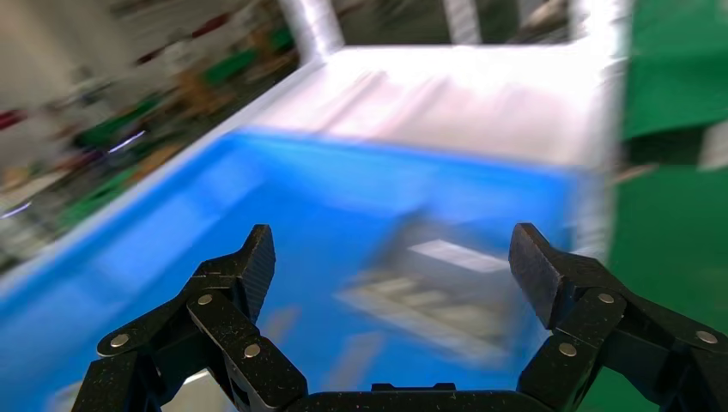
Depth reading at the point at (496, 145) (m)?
0.51 meters
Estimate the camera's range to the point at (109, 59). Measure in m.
3.46 meters
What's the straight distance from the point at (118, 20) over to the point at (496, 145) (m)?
4.20 meters
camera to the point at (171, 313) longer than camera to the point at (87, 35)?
no
